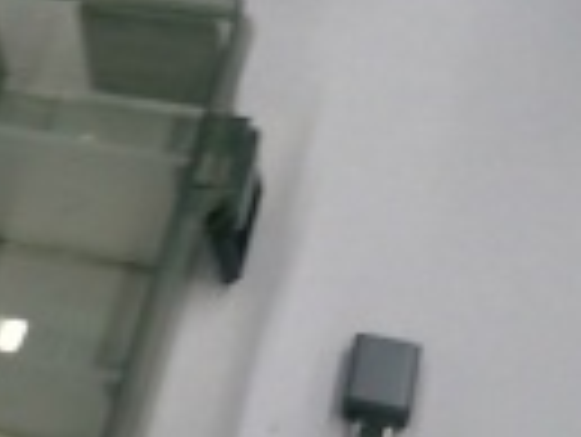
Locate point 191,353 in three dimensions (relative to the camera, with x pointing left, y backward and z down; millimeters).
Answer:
(23, -218, 31)

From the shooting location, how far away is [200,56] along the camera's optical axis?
0.237m

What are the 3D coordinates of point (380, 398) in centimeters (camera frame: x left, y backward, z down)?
(-1.8, -20.5, 3.8)

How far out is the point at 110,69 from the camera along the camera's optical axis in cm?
24.7

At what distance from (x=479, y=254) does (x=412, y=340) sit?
1.13 inches

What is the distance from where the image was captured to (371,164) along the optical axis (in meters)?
0.250

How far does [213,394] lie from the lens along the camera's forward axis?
8.36 inches

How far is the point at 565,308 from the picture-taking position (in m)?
0.229

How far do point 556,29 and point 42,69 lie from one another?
13.7 cm

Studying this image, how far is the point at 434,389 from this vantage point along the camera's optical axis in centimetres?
21.6

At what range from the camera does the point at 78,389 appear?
0.174 meters

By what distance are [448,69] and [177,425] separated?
12.2 cm

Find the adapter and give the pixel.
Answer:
(380,394)

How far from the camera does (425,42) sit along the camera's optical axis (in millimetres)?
275
